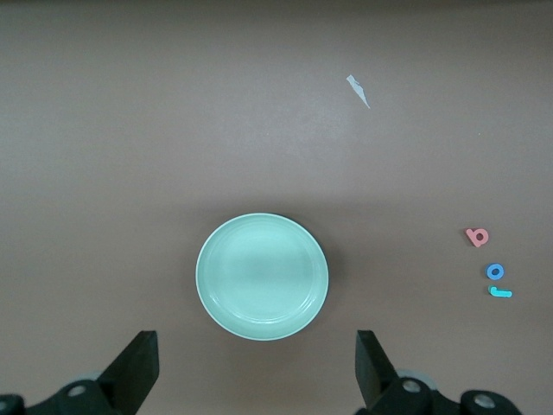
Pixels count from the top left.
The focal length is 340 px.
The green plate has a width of 199 millimetres.
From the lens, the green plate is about 522 millimetres away.
